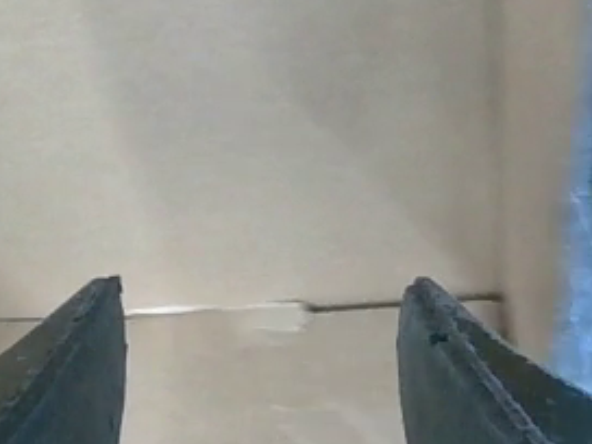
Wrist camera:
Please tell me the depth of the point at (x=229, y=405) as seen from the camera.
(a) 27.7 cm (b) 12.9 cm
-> (a) 27.7 cm
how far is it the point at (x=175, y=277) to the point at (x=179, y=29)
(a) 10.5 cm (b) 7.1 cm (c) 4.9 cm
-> (a) 10.5 cm
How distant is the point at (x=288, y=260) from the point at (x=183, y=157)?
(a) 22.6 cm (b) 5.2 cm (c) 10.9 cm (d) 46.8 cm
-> (b) 5.2 cm
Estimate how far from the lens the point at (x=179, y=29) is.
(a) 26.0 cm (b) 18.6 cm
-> (b) 18.6 cm
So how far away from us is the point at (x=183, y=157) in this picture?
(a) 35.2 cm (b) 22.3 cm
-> (b) 22.3 cm
